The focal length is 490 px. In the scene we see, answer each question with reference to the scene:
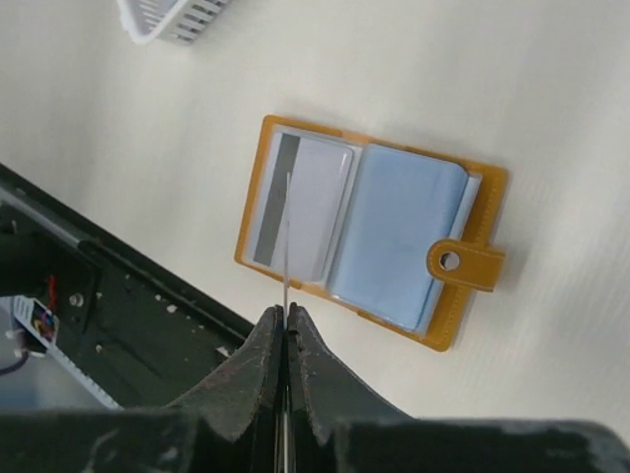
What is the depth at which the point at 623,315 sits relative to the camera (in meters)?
0.228

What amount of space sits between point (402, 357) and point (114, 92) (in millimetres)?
342

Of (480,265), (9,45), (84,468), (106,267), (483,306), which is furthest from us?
(9,45)

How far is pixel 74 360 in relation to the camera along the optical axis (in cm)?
46.5

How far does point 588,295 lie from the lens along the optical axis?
0.236 metres

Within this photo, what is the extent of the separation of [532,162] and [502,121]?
0.027 meters

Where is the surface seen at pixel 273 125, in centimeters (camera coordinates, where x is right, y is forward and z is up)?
(-2.7, 31.6, 7.1)

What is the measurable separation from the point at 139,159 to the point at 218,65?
0.113 meters

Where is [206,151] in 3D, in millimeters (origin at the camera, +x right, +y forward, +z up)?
(-83, 374, 65)

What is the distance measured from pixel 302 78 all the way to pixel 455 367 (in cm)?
20.4

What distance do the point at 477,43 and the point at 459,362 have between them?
0.172 m

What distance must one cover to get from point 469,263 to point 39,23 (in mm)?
511

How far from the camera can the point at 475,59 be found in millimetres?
264

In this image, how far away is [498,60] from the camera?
0.846 ft

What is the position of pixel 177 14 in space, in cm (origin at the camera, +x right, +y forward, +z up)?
(-9.5, 33.7, 15.3)

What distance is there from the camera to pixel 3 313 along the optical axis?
553 millimetres

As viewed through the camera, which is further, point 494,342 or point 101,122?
point 101,122

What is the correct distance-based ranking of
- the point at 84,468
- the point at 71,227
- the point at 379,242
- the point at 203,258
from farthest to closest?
1. the point at 71,227
2. the point at 203,258
3. the point at 379,242
4. the point at 84,468

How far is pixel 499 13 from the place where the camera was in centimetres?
25.7

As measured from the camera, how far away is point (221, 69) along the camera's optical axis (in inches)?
14.37

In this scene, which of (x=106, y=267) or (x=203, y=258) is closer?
(x=203, y=258)

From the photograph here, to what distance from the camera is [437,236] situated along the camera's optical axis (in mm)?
265

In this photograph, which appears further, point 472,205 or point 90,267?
point 90,267
